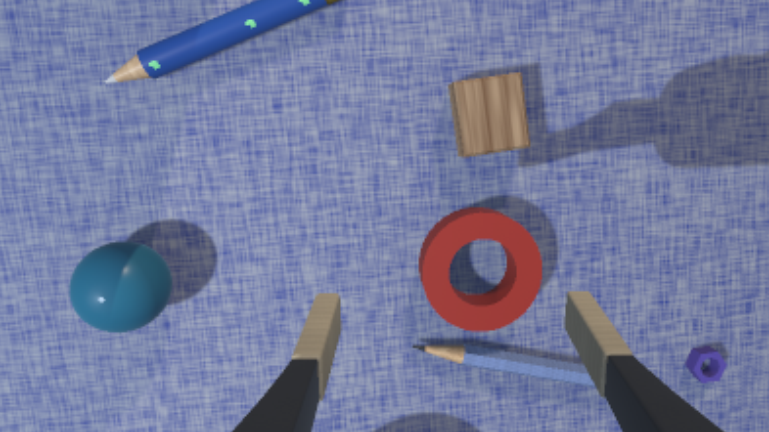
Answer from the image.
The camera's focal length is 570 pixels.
**Tool tip moves 120 mm along its heading. Still short of the ball afterwards?**
no

**what sideways move puts the gripper in line with the roll of tape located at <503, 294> (millimetres)?**
right by 31 mm

**How far away does the roll of tape sit from the point where this was shot (millimetres)?**
about 269 mm

**Does the pencil located at <511, 362> sit on the left-hand side of the gripper in this picture?**
no

**Required end-effector translation to the marker located at <233, 26> (millimetres)?**
left by 88 mm, up by 77 mm, forward by 116 mm

